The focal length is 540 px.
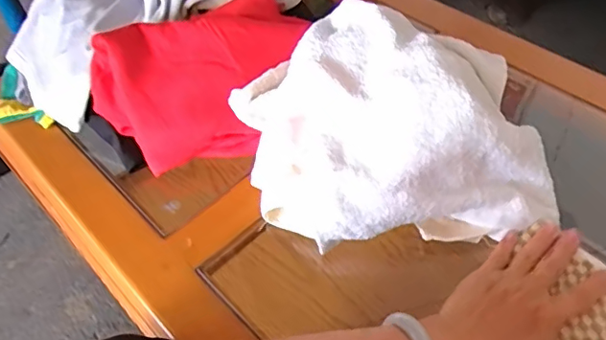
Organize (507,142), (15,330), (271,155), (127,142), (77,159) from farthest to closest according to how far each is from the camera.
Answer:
(15,330), (77,159), (127,142), (271,155), (507,142)

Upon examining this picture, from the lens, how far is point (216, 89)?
0.60 meters

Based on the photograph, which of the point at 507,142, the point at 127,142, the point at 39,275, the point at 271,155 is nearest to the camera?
the point at 507,142

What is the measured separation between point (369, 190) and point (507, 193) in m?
0.13

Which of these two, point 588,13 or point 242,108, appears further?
point 588,13

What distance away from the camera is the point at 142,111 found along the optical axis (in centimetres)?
59.4

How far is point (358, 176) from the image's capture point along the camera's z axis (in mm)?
491

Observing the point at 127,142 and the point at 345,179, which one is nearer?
the point at 345,179

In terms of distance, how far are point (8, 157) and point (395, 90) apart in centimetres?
53.2

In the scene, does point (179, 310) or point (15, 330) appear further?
point (15, 330)

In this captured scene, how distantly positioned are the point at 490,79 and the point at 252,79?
0.25 m

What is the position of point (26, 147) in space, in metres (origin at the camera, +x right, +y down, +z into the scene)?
(-0.373, -0.031, 0.741)

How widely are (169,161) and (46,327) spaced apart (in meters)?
0.50

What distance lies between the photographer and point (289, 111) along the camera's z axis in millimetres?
552

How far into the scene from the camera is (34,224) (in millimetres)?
1075

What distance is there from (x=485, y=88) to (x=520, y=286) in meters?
0.20

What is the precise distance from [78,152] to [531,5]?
112.4 cm

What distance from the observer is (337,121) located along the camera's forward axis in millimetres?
525

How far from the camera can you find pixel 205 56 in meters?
0.59

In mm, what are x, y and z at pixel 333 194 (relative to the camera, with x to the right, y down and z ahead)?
(28, 23, 496)

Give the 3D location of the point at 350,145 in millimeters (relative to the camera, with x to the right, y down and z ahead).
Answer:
(45, -24, 518)

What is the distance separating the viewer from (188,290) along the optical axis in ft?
1.75

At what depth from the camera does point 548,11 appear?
1.32 metres
